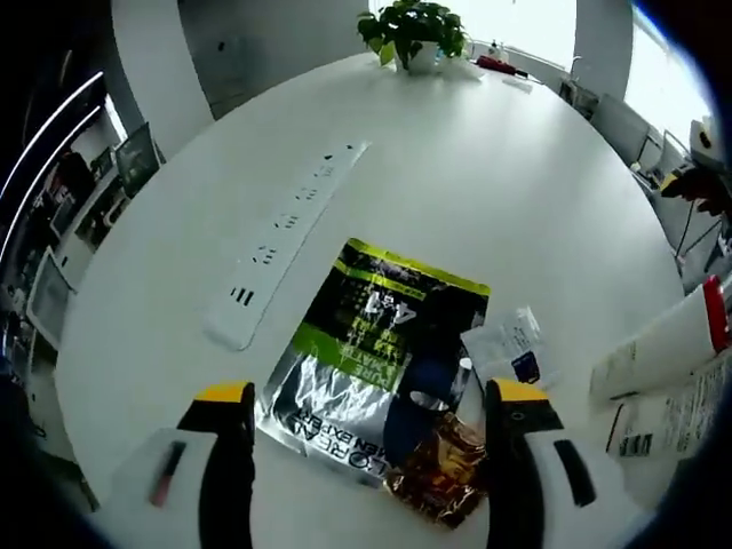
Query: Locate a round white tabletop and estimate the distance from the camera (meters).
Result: <538, 173>, 0.24 m
